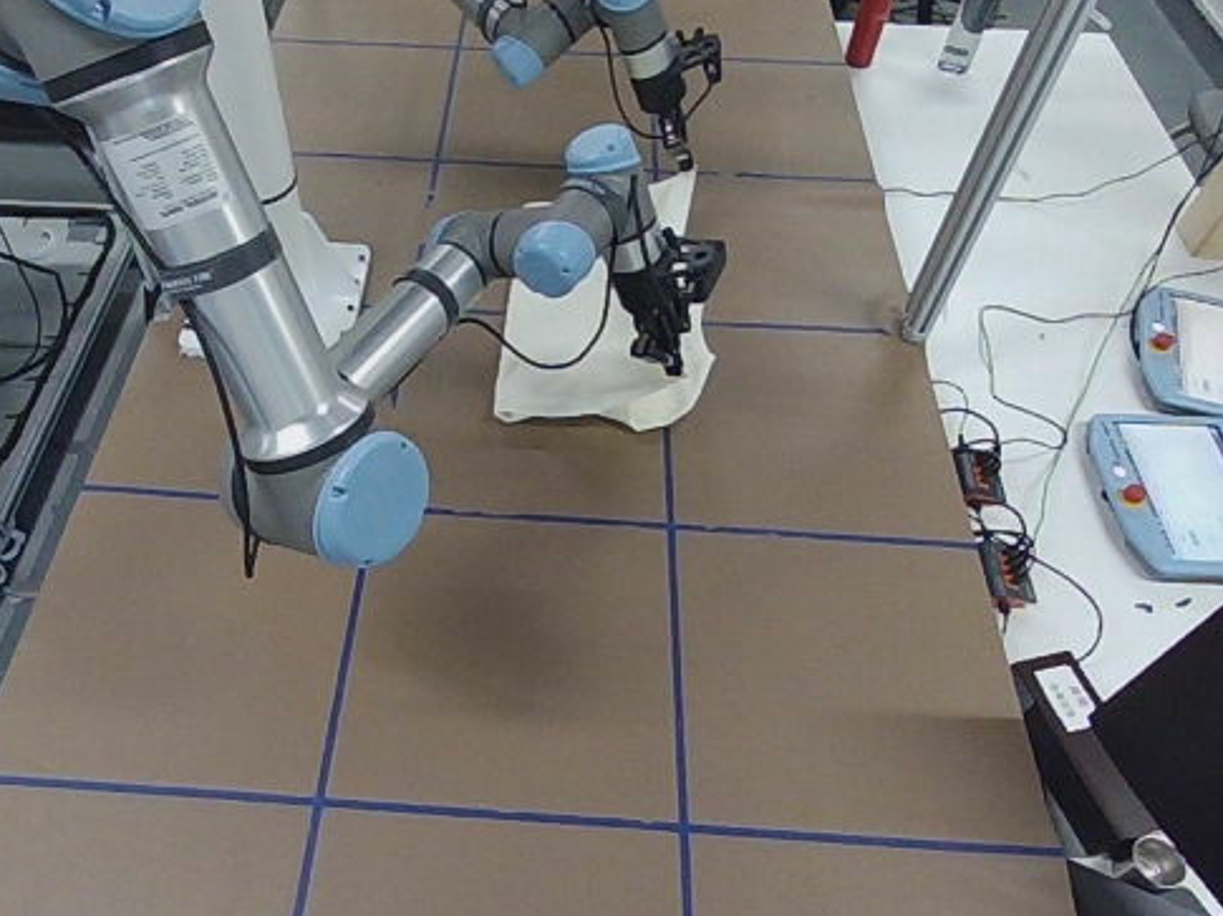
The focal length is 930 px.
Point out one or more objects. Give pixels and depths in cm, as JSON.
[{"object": "clear water bottle", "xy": [979, 3], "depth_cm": 197.0}, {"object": "aluminium frame post", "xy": [1007, 157], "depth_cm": 116.4}, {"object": "black monitor stand", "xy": [1178, 798], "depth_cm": 92.5}]
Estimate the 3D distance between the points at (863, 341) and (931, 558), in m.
0.405
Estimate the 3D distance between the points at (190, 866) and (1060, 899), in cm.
90.8
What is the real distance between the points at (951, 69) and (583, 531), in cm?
161.1
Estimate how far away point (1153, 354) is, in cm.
152.3
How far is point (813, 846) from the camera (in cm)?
99.8
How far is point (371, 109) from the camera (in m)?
1.808
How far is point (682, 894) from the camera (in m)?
0.967
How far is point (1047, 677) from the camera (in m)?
1.149
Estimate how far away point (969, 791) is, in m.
1.030
